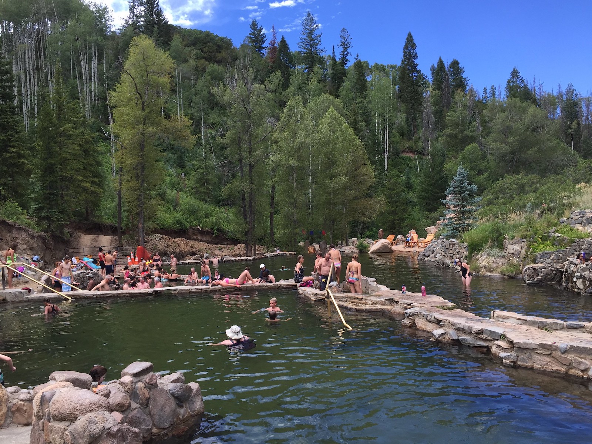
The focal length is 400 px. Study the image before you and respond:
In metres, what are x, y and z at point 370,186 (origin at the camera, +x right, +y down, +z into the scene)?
(8.88, -4.19, 47.41)

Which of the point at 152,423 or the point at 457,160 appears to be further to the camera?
the point at 457,160

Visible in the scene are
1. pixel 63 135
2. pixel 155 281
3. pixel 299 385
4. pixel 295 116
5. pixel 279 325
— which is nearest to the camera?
pixel 299 385

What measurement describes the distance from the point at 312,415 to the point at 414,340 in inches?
188

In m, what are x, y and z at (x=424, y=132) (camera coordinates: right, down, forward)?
(21.33, -14.93, 66.56)

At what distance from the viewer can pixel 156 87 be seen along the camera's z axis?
29109 mm

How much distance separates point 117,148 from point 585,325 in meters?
42.7

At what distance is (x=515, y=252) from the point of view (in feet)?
65.5

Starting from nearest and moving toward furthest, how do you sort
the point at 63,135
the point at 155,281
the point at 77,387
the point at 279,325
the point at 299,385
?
1. the point at 77,387
2. the point at 299,385
3. the point at 279,325
4. the point at 155,281
5. the point at 63,135

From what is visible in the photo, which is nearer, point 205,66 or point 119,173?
point 119,173

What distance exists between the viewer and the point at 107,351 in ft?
31.1

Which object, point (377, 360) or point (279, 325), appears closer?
point (377, 360)

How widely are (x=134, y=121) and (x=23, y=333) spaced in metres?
20.3

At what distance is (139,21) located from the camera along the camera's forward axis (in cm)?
7400

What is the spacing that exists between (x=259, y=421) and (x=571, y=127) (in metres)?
83.9

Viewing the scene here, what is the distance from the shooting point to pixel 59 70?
109 ft

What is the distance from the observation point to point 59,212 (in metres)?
27.0

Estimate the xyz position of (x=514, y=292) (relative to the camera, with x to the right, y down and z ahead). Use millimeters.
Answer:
(8418, 2711, 15391)

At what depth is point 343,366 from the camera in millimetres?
8180

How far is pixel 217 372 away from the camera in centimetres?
803

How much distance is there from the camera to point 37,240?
80.2 ft

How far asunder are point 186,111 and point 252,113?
28.5 m

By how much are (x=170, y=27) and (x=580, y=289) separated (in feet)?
276
